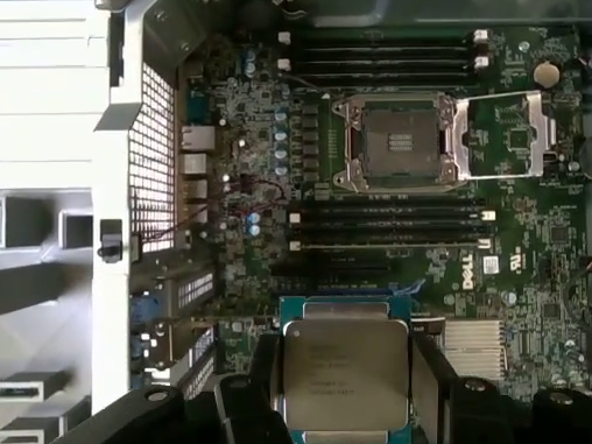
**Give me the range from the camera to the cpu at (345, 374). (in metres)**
approximately 0.157 metres

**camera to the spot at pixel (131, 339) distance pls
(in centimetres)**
approximately 20.8 centimetres

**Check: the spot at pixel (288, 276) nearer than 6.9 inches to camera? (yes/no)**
no

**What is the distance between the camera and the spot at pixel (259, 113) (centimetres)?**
approximately 35.4 centimetres

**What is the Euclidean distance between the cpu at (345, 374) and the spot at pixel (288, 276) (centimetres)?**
approximately 19.5 centimetres

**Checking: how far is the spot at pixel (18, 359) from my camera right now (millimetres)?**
approximately 380 millimetres

